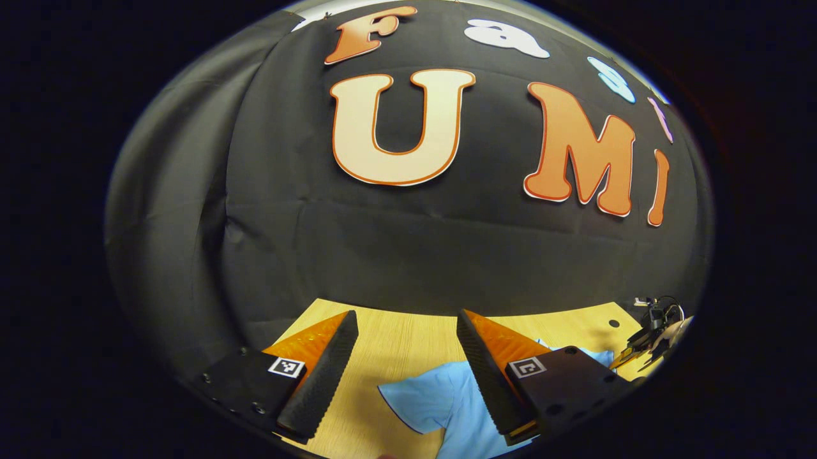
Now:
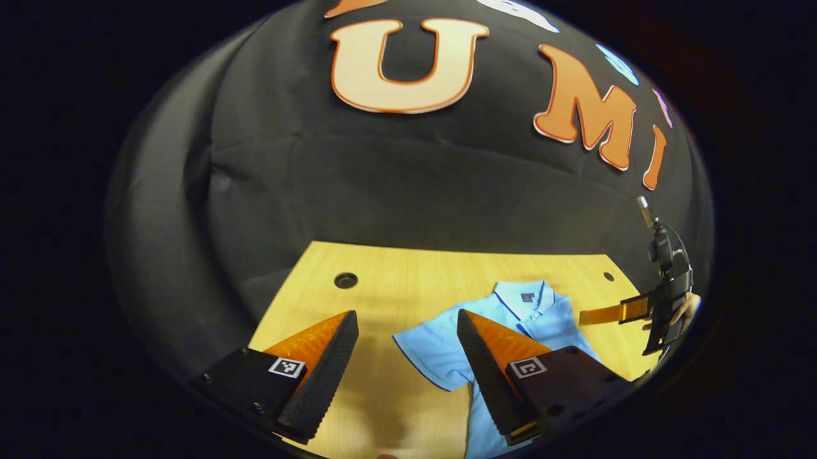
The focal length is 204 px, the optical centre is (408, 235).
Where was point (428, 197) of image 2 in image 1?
[423, 266]
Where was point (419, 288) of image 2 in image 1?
[410, 350]
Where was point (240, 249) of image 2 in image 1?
[249, 295]
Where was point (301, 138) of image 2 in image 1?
[308, 204]
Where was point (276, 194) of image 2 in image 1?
[284, 252]
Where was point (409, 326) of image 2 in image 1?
[395, 379]
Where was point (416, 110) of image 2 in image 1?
[408, 183]
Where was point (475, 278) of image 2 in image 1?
hidden
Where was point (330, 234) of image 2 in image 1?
[333, 294]
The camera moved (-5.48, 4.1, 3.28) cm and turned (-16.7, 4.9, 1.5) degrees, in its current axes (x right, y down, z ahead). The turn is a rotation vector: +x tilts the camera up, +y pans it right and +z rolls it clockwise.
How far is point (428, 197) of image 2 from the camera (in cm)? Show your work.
Same point in image 1: (423, 266)
Lens distortion: small
With the camera's turn undone = (423, 266) rotated by (16.7, -4.9, -1.5) degrees = (405, 206)
Parallax in x = 405 - 428 = -23 px
Pixels from centre = 405 - 408 = -3 px
Depth = (focal length × move right - pixels from centre × move ahead) / parallax = (204 × (-5.48) - (-3) × 3.28) / (-23) = (-1117.92 - (-9.84)) / (-23) = -1108.08 / (-23) = 48.2 cm
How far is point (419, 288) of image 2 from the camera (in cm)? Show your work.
Same point in image 1: (410, 350)
Lens distortion: too large to triangulate
Depth ≈ 47.5 cm
